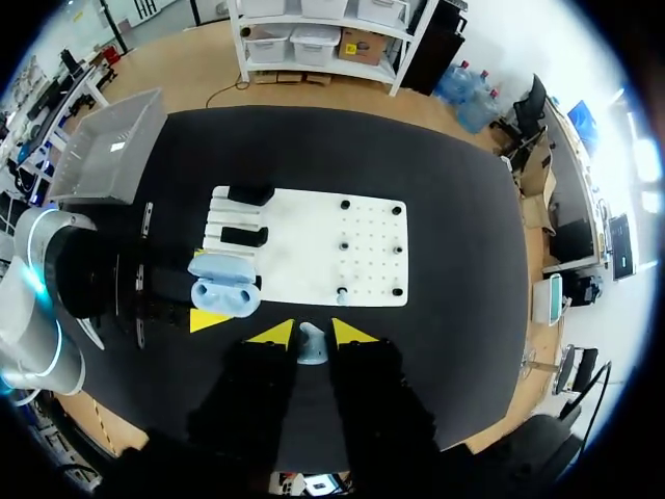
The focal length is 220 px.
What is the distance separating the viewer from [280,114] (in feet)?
1.153

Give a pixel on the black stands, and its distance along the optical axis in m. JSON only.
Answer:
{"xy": [246, 238], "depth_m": 0.269}

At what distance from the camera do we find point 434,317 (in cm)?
29.4

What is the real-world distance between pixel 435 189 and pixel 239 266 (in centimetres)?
34.7

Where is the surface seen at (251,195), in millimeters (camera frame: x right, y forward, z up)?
(-90, 280, 62)

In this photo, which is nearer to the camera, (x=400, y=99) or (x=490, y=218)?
(x=490, y=218)

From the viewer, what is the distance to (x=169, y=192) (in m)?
0.302

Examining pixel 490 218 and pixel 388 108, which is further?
pixel 388 108

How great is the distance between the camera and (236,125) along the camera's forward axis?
340mm

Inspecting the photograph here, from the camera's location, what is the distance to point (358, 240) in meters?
0.305

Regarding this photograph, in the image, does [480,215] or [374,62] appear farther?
[374,62]

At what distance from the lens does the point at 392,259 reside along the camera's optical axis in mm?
303

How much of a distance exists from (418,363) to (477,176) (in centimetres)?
38.6

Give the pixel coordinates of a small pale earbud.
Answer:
(312, 346)

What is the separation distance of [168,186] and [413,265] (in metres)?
0.420

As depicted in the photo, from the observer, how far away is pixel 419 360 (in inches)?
10.94

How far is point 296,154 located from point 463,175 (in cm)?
32.9

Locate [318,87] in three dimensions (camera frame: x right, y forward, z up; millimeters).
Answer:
(-8, 1324, 1133)

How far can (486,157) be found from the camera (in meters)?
0.384
